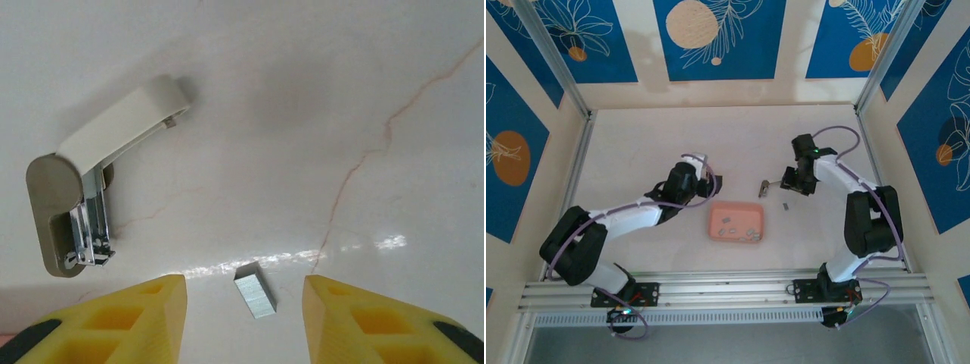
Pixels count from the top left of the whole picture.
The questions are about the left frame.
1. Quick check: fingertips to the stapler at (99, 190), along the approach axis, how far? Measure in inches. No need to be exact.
2 inches
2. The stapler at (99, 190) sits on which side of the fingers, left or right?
Left
